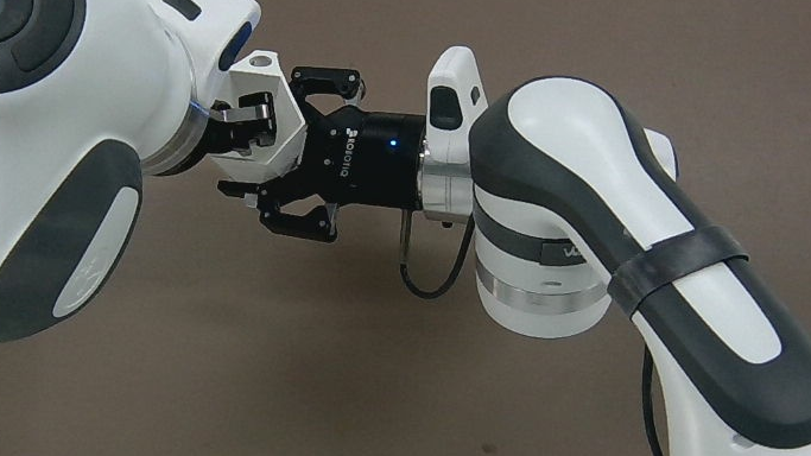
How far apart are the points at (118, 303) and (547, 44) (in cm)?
53.7
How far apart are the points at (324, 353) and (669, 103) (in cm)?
45.8
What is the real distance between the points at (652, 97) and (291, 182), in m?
0.452
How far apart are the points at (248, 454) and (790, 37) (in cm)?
73.4
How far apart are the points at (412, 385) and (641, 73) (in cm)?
41.9
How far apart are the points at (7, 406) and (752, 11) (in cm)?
89.8
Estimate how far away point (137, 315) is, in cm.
84.7
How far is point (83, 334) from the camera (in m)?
0.845
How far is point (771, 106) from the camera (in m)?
0.871
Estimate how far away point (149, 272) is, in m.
0.849
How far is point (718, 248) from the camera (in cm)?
40.5
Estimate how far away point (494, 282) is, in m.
0.539
